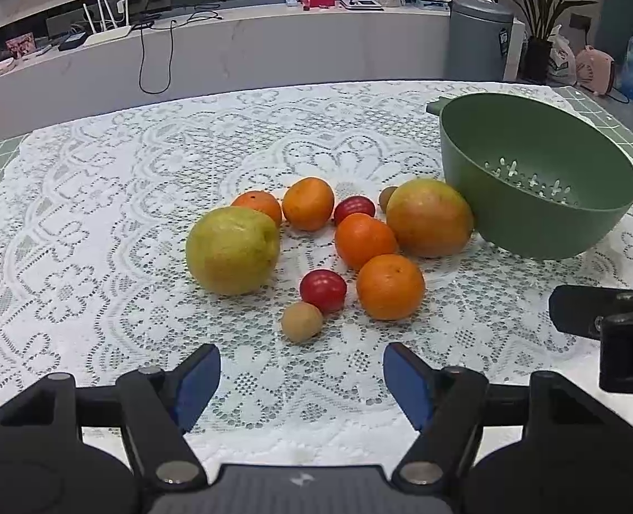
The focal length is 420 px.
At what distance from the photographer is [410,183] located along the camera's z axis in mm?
317

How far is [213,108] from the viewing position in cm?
54.5

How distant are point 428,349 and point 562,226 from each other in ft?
0.44

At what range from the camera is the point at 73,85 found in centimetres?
137.9

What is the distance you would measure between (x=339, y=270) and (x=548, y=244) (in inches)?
6.64

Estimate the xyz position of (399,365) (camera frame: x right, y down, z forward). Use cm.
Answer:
(2.7, 3.5, 12.9)

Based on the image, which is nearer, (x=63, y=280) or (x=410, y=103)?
(x=63, y=280)

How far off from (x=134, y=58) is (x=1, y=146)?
1048 millimetres

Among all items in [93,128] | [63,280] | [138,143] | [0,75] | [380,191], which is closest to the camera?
[63,280]

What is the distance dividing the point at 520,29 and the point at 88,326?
6.430ft

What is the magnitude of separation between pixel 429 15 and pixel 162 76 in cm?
110.8

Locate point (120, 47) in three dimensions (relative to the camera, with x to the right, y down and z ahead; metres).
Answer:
(-0.750, -0.813, 1.327)

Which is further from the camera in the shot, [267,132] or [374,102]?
[374,102]

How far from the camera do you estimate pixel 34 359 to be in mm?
261

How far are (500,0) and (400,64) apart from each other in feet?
2.41

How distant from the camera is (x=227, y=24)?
53.88 inches

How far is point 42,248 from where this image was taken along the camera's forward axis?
348mm

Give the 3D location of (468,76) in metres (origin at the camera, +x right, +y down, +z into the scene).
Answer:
(0.607, -0.713, 1.458)

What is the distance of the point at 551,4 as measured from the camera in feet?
4.80

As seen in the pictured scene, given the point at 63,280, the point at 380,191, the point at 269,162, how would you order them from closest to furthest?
the point at 63,280 < the point at 380,191 < the point at 269,162

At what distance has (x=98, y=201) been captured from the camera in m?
0.40

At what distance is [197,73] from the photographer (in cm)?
147.6

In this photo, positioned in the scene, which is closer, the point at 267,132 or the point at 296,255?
the point at 296,255
